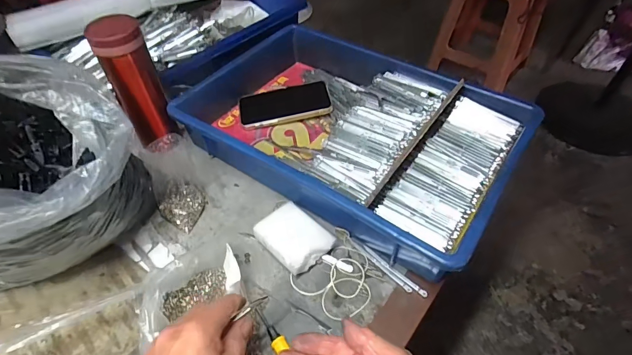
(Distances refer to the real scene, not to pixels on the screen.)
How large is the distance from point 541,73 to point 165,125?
161.7 centimetres

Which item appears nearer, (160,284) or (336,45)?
(160,284)

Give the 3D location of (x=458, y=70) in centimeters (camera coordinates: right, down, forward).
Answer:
(57.5, -43.6, 149.8)

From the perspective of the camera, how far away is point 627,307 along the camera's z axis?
968 millimetres

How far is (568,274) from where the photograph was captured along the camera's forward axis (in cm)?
106.2

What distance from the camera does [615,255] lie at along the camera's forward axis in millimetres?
1110

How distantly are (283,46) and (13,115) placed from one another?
1.324 feet

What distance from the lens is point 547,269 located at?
3.593 ft

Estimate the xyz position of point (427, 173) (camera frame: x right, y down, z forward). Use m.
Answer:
(0.135, -0.005, 0.447)

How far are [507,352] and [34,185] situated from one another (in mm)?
1047

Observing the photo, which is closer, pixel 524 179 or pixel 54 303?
pixel 54 303

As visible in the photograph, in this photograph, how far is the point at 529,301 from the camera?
1.022m

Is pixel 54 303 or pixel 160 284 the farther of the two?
pixel 54 303

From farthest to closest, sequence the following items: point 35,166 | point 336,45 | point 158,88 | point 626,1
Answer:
1. point 626,1
2. point 336,45
3. point 158,88
4. point 35,166

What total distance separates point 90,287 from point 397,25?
67.65 inches

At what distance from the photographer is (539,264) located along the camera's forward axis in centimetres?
111.0

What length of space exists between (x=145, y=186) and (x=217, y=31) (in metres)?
0.344

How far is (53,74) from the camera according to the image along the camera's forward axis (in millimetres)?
338

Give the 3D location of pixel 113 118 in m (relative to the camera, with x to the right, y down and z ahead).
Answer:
(-0.192, -0.056, 0.350)

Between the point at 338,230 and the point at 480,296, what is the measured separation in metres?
0.756

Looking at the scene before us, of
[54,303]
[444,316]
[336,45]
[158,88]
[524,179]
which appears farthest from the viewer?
[524,179]

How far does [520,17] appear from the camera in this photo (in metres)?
1.293

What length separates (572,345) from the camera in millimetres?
936
